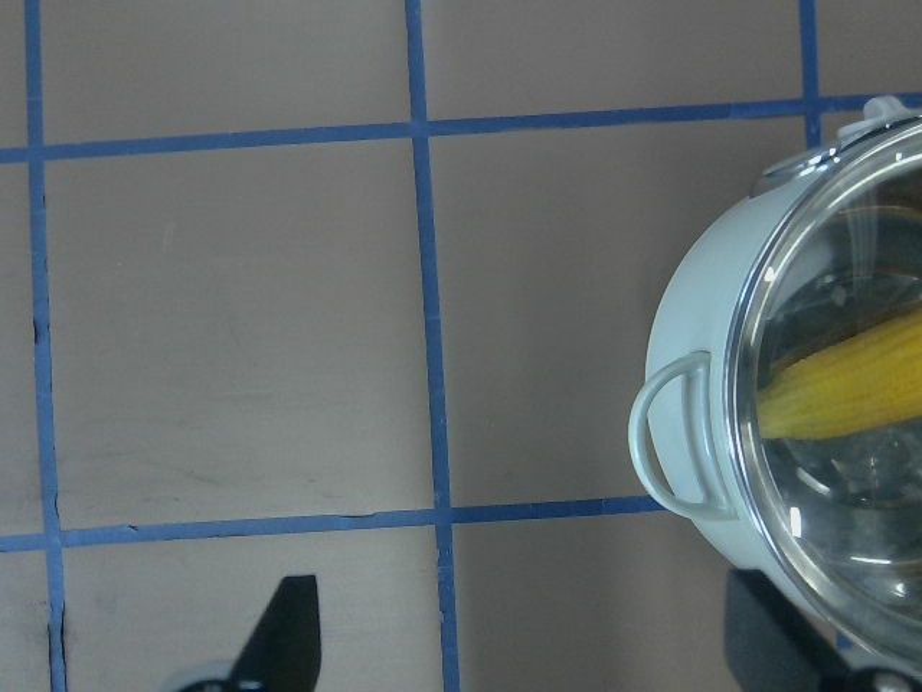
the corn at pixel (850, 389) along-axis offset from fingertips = 16.2 cm
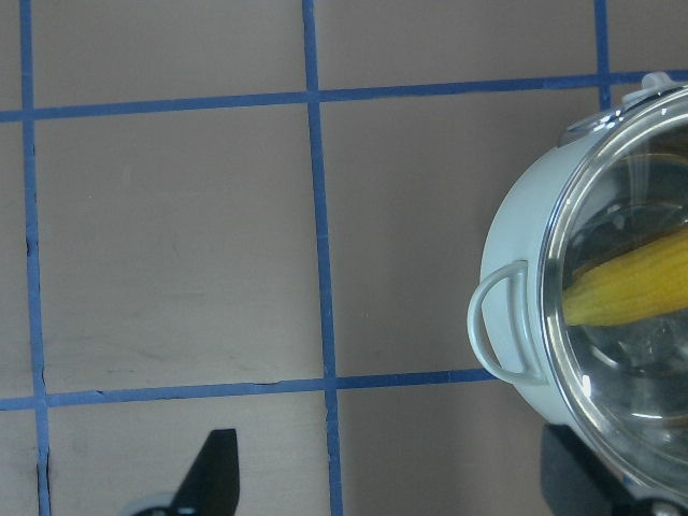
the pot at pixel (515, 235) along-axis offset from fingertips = 15.9 cm
